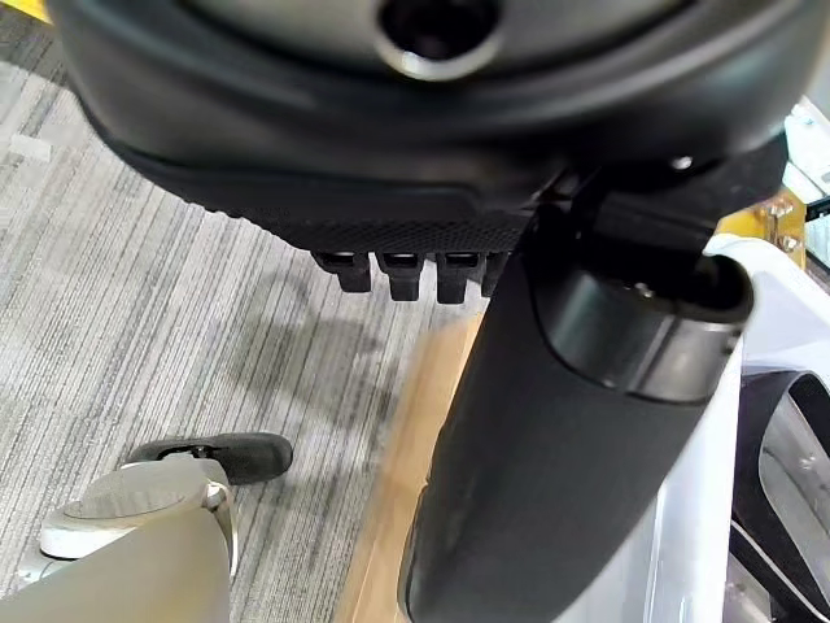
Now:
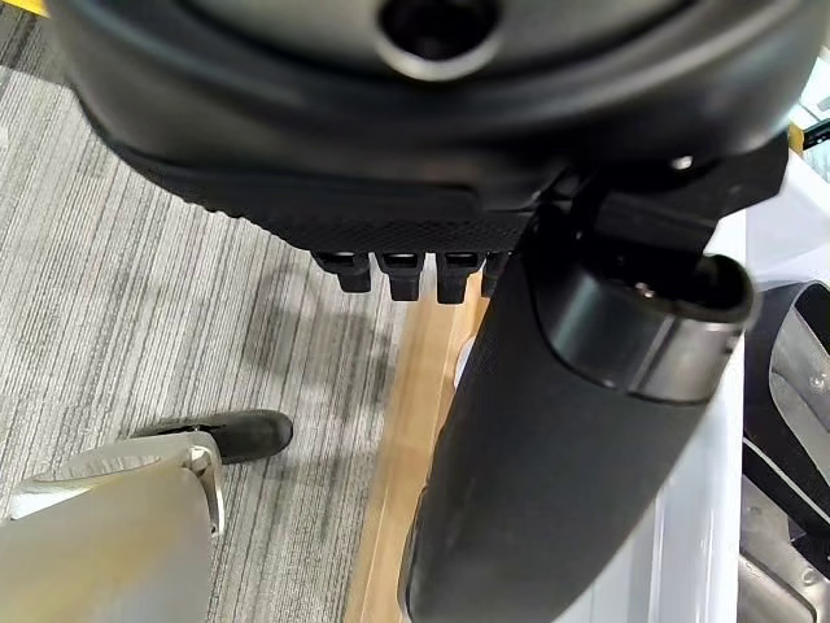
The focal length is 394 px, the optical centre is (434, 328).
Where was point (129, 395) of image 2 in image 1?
[137, 409]
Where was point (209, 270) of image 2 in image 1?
[229, 293]
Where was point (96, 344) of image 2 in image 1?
[112, 357]
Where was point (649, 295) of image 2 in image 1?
on the gripper
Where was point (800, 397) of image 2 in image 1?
[788, 477]
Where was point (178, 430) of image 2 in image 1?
[182, 449]
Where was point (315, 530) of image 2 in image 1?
[304, 558]
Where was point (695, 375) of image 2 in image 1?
on the gripper
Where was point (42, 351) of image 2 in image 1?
[58, 359]
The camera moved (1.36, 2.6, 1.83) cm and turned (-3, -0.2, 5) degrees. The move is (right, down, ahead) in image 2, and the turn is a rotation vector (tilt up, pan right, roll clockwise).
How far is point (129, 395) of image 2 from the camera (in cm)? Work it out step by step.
Same point in image 1: (137, 409)
Lens distortion: small
Corrected for the turn = (137, 409) rotated by (3, 0.2, -5) degrees = (150, 413)
Shift in x = 150 − 129 = 21 px
Pixels from centre = 150 − 434 = -284 px
Depth = (focal length × move right − pixels from centre × move ahead) ÷ shift = (394 × 1.36 − (-284) × 1.83) ÷ 21 = (535.84 − (-519.72)) ÷ 21 = 1055.56 ÷ 21 = 50.3 cm
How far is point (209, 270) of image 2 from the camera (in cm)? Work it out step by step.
Same point in image 1: (229, 293)
Lens distortion: small
Corrected for the turn = (229, 293) rotated by (3, 0.2, -5) degrees = (227, 290)
Shift in y = 290 − 270 = 20 px
Pixels from centre = 290 − 328 = -38 px
Depth = (focal length × move down − pixels from centre × move ahead) ÷ shift = (394 × 2.6 − (-38) × 1.83) ÷ 20 = (1024.4 − (-69.54)) ÷ 20 = 1093.94 ÷ 20 = 54.7 cm
